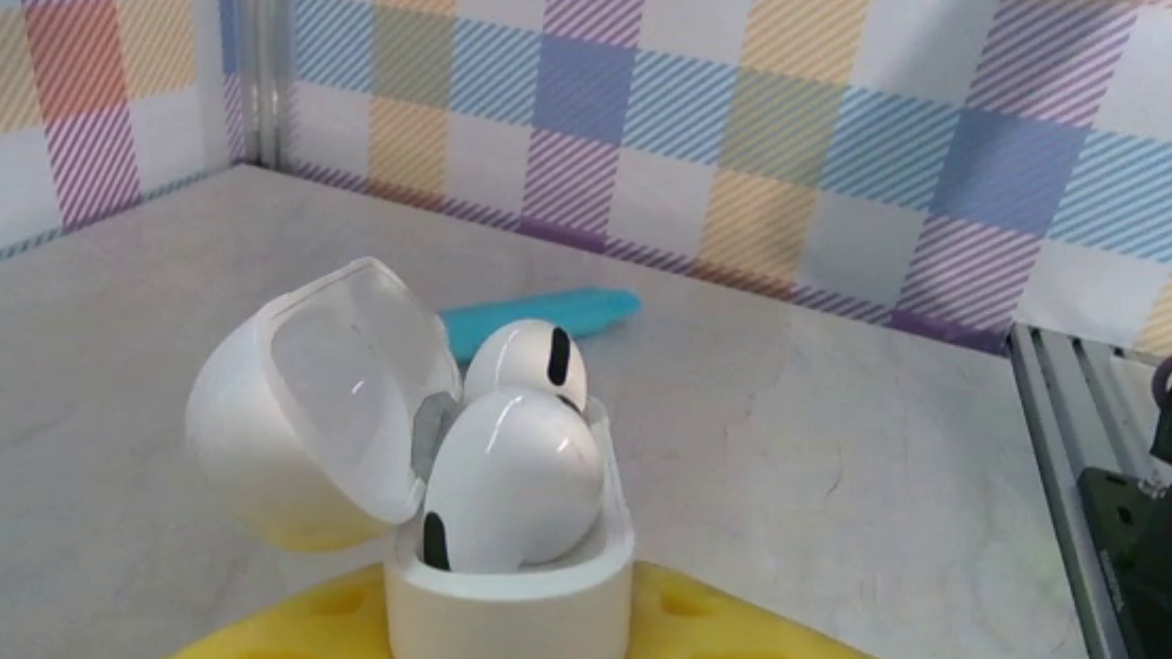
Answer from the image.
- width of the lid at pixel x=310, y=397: 2.0cm
